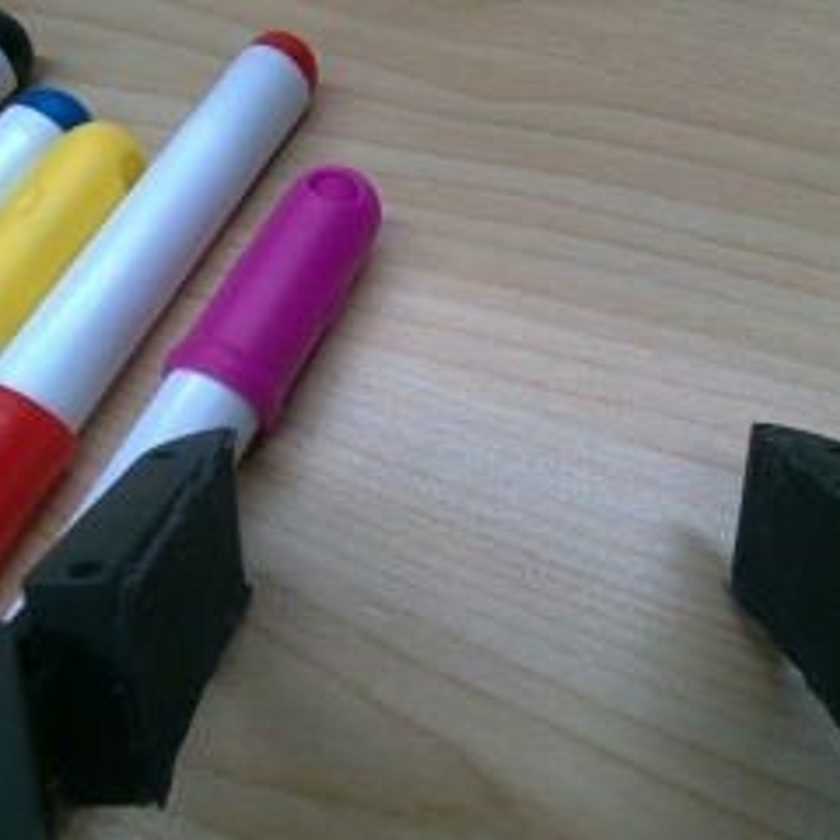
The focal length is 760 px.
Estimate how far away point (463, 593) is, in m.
0.105
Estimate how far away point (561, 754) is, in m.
0.095
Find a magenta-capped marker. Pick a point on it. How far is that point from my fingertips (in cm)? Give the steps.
Where the fingertips would meet: at (482, 464), depth ≈ 11.2 cm
Magenta-capped marker: at (236, 362), depth ≈ 10.7 cm
Forward = object depth − fingertip depth = 10.7 − 11.2 = -0.5 cm
Right of the fingertips ≈ -3.5 cm
Down from the fingertips ≈ -1.5 cm
Total distance = √(forward² + right² + down²) = √((-0.5)² + (-3.5)² + (-1.5)²) = 3.8 cm
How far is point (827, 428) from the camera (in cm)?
11.8
